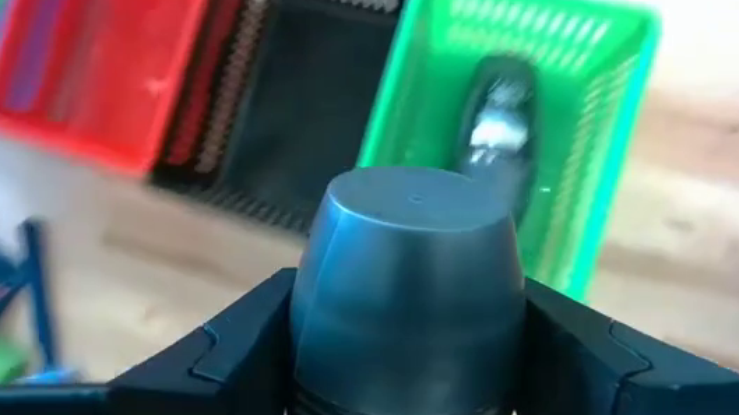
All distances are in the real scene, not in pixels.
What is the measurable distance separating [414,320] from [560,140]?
0.219 metres

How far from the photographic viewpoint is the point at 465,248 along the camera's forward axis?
2.86 inches

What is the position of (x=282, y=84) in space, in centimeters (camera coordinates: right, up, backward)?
(-5.4, 7.7, -28.4)

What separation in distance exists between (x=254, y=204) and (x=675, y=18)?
259 mm

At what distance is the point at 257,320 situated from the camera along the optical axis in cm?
7.6

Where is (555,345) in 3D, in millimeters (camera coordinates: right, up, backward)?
(31, -23, -76)

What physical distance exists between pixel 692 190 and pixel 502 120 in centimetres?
11.6

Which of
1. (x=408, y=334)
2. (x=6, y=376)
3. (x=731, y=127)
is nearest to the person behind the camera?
(x=408, y=334)

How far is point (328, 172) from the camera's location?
0.905ft

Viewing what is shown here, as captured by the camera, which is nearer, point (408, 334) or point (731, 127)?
point (408, 334)

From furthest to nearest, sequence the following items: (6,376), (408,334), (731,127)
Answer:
1. (6,376)
2. (731,127)
3. (408,334)

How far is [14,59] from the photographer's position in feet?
0.864

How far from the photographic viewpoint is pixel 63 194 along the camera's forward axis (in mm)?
304

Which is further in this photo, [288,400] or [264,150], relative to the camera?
[264,150]

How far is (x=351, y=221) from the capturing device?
7.4 cm

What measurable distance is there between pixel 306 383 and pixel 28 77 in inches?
11.79

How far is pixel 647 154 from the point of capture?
25.5 centimetres

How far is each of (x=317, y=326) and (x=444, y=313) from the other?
0.021 meters

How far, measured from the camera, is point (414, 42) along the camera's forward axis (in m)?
0.232

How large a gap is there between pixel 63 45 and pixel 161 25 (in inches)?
2.46

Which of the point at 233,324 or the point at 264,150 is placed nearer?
the point at 233,324

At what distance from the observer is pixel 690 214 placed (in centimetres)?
25.0

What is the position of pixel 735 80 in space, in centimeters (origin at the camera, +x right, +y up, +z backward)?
(20.0, 6.9, -25.2)
